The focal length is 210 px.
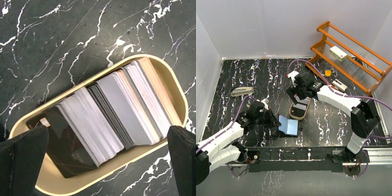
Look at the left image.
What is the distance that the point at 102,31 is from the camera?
238 mm

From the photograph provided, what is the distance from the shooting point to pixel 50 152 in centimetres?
24.7

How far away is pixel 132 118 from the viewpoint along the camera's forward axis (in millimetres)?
207

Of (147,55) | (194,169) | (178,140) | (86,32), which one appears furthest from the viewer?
(86,32)

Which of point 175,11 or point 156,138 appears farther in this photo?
point 175,11

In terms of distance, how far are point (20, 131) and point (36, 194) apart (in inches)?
4.08

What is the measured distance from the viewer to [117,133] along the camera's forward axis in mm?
227

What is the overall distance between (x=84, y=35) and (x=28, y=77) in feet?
0.27

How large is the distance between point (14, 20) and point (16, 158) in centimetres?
18.6

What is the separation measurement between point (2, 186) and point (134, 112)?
0.454ft

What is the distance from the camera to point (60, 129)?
230 mm

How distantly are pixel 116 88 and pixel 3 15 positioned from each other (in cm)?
15.1

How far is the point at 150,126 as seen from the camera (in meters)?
0.20

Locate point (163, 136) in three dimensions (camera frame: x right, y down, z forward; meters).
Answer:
(0.068, 0.040, 0.206)

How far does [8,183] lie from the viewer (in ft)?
0.31

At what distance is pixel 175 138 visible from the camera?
12.5 centimetres

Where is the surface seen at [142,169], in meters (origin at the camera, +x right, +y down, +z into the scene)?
(0.060, 0.096, 0.267)

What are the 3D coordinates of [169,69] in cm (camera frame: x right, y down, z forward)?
(6.9, -2.8, 19.5)

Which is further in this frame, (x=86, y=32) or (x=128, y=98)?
(x=86, y=32)

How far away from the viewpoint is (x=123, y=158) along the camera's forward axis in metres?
0.23

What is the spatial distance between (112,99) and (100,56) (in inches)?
2.40

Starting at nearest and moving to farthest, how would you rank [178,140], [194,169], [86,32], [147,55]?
[194,169] → [178,140] → [147,55] → [86,32]

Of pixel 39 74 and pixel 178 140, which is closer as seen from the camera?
pixel 178 140
